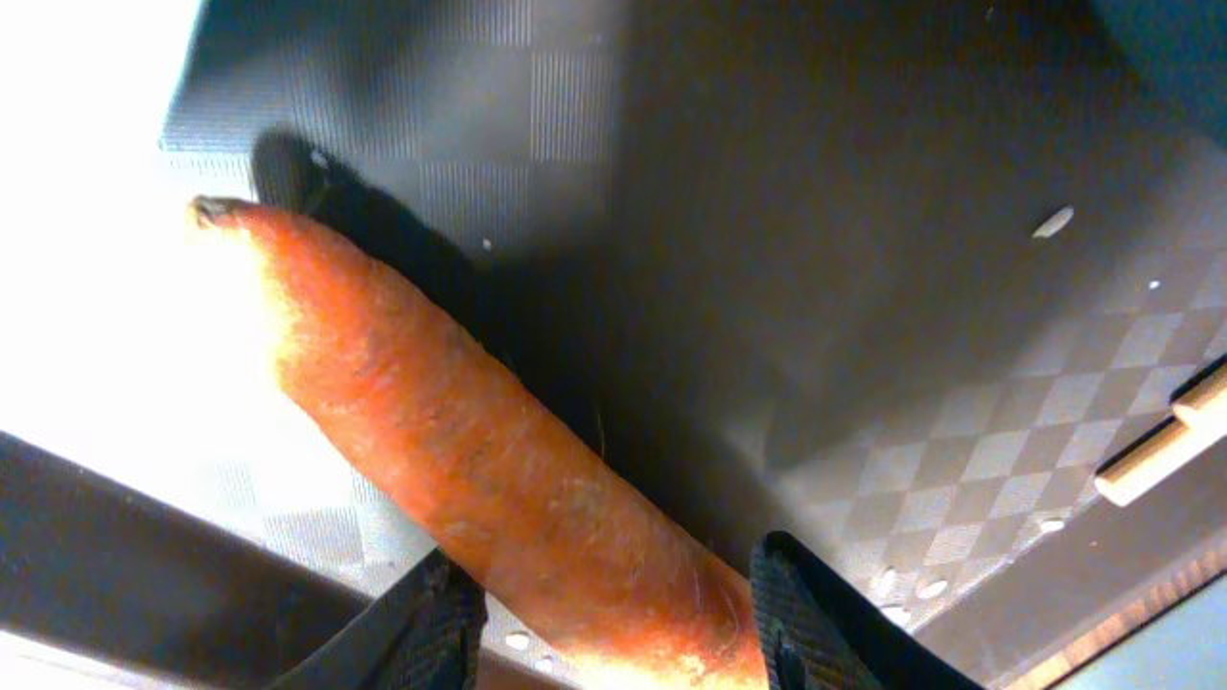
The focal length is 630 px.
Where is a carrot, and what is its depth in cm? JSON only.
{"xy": [424, 411], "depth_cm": 7.0}
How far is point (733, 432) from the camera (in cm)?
10.4
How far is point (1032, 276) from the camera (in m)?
0.103
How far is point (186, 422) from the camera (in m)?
0.079
